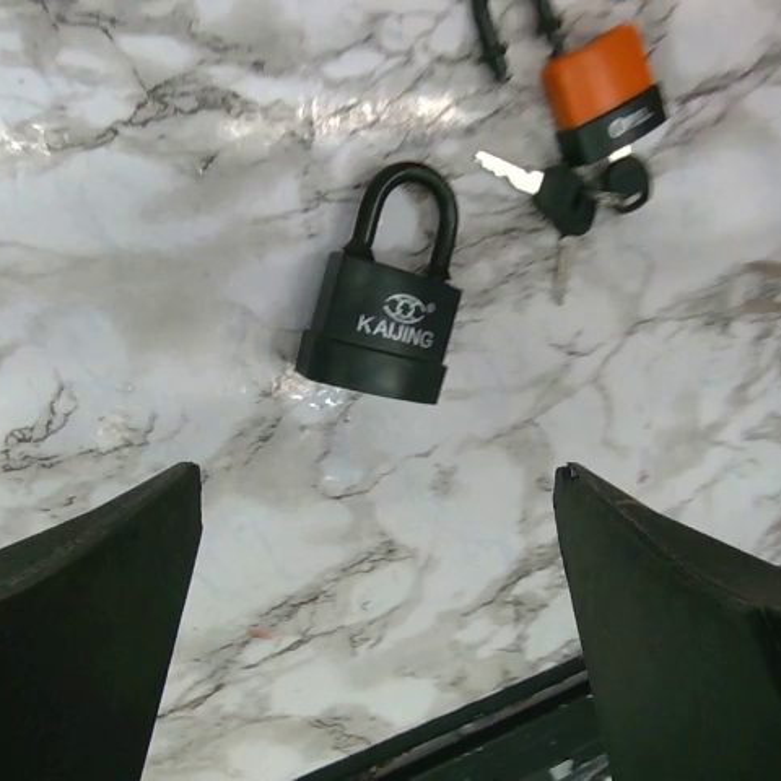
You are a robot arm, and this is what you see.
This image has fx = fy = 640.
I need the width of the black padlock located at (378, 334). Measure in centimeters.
Close to 5.2 centimeters.
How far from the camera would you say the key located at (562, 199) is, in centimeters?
That's 27.1 centimeters.
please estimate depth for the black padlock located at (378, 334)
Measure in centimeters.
The depth is 23.4 centimeters.
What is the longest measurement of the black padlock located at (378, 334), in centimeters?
About 8.7 centimeters, I think.
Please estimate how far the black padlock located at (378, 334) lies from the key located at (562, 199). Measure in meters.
The distance is about 0.105 meters.
